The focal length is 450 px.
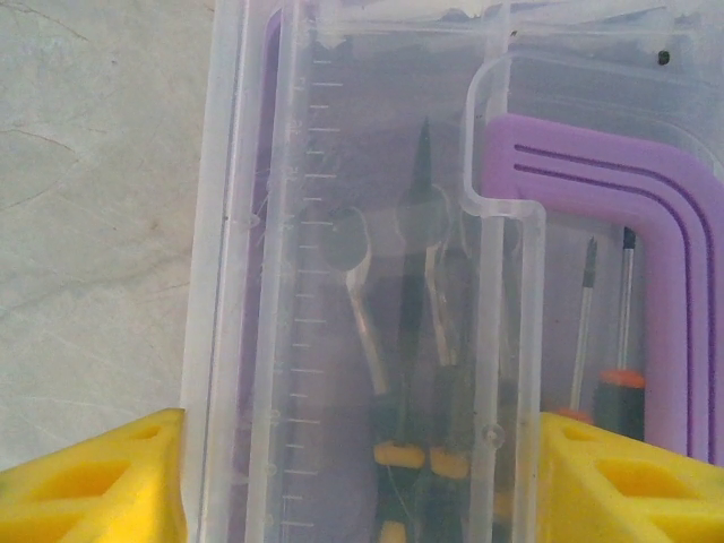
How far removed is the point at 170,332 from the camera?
0.664 feet

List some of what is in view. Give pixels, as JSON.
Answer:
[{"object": "lid", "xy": [375, 226]}]

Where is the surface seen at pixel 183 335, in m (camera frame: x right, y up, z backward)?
(-0.079, -0.029, -0.203)

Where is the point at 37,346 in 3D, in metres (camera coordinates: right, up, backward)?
(-0.142, -0.033, -0.196)

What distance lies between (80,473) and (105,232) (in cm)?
15.7

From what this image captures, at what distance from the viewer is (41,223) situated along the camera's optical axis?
0.20 metres

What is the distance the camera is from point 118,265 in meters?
0.20

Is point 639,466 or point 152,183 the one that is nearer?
point 639,466

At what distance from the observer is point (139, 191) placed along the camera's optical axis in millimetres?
204

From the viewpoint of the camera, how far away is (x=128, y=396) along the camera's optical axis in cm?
19.9

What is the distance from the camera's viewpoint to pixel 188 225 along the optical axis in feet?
0.67

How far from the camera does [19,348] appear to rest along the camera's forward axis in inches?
7.68

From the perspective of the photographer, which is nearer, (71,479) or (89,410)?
(71,479)

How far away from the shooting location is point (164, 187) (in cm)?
20.5

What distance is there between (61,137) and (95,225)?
0.143ft

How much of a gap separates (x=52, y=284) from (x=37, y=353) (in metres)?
0.03

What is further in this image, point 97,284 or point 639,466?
point 97,284

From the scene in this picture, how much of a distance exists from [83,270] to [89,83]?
0.09 meters
